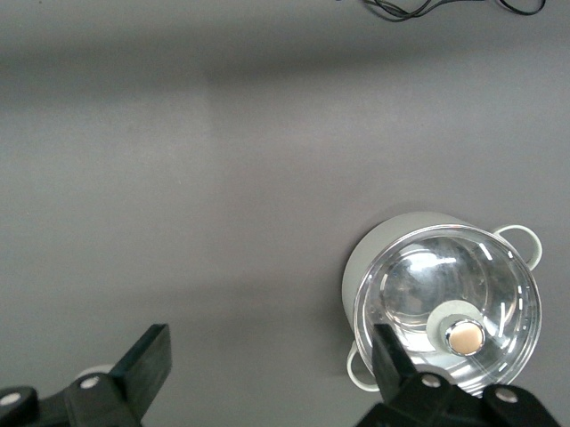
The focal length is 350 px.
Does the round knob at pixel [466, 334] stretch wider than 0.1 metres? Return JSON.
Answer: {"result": false}
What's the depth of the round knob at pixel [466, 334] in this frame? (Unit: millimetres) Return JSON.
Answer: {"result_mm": 385}
